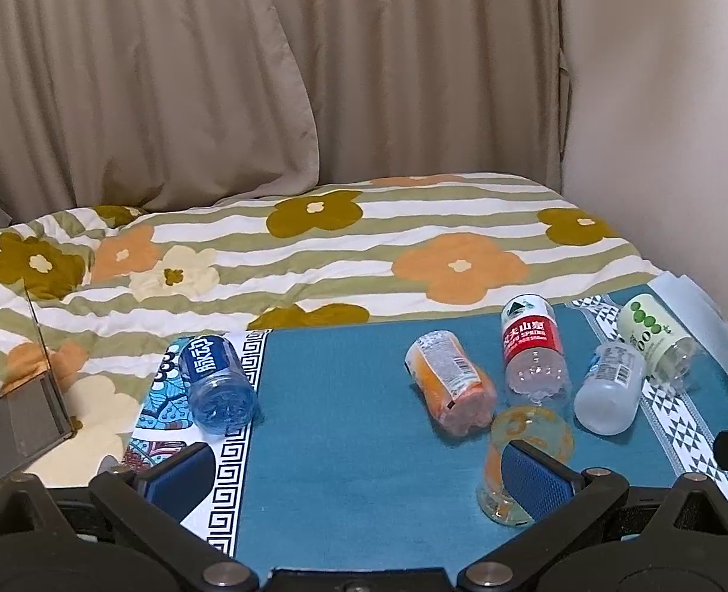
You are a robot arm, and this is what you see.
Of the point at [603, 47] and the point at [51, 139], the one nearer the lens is the point at [603, 47].
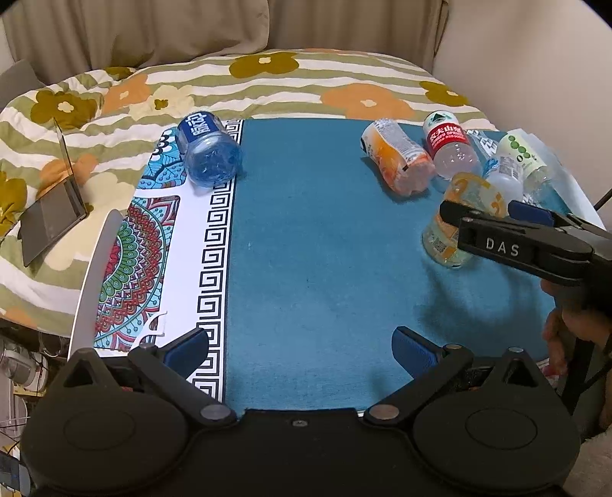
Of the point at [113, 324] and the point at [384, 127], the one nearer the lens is the point at [113, 324].
